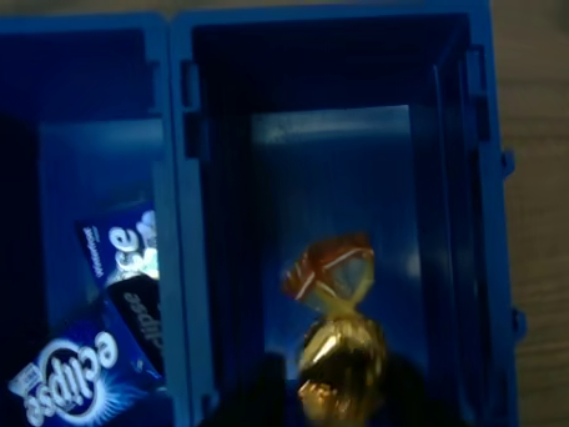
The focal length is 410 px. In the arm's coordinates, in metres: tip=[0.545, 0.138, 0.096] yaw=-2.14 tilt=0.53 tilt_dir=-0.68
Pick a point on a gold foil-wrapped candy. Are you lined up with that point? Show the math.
Gold foil-wrapped candy: pixel (343, 356)
Spot straight below the gripper: (343, 354)
Gap right in the picture ~ -0.001 m
Gap up in the picture ~ 0.004 m
Picture right, in the arm's axes = (cos(yaw), sin(yaw)) = (cos(-2.14), sin(-2.14)) = (-0.539, -0.842)
Picture up, in the arm's axes = (-sin(yaw), cos(yaw)) = (0.842, -0.539)
Move = gap right * picture right + gap up * picture up = -0.001 * (-0.539, -0.842) + 0.004 * (0.842, -0.539) = (0.004, -0.001) m
Target = tip + move = (0.545, 0.138) + (0.004, -0.001) = (0.549, 0.137) m
Length of the move = sqrt(0.004**2 + (-0.001)**2) = 0.004 m
Lined up (within 0.02 m)? 0.004 < 0.02, so yes
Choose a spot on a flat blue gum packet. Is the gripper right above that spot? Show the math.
Flat blue gum packet: pixel (109, 337)
Spot straight below the gripper: (343, 354)
Gap right in the picture ~ -0.082 m
Gap up in the picture ~ -0.010 m (measured in the arm's xy plane; from this camera angle, the point appears above the landing spot)
Picture right, in the arm's axes = (cos(yaw), sin(yaw)) = (cos(-2.14), sin(-2.14)) = (-0.539, -0.842)
Picture up, in the arm's axes = (-sin(yaw), cos(yaw)) = (0.842, -0.539)
Move = gap right * picture right + gap up * picture up = -0.082 * (-0.539, -0.842) + (-0.010) * (0.842, -0.539) = (0.036, 0.074) m
Target = tip + move = (0.545, 0.138) + (0.036, 0.074) = (0.581, 0.212) m
Length of the move = sqrt(0.036**2 + 0.074**2) = 0.082 m
Lined up (within 0.02 m)? 0.082 >= 0.02, so no
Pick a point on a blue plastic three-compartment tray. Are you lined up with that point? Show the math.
Blue plastic three-compartment tray: pixel (482, 225)
Spot straight below the gripper: (343, 354)
Gap right in the picture ~ 0.044 m
Gap up in the picture ~ 0.033 m
Picture right, in the arm's axes = (cos(yaw), sin(yaw)) = (cos(-2.14), sin(-2.14)) = (-0.539, -0.842)
Picture up, in the arm's axes = (-sin(yaw), cos(yaw)) = (0.842, -0.539)
Move = gap right * picture right + gap up * picture up = 0.044 * (-0.539, -0.842) + 0.033 * (0.842, -0.539) = (0.004, -0.055) m
Target = tip + move = (0.545, 0.138) + (0.004, -0.055) = (0.549, 0.083) m
Length of the move = sqrt(0.004**2 + (-0.055)**2) = 0.055 m
Lined up (within 0.02 m)? 0.055 >= 0.02, so no
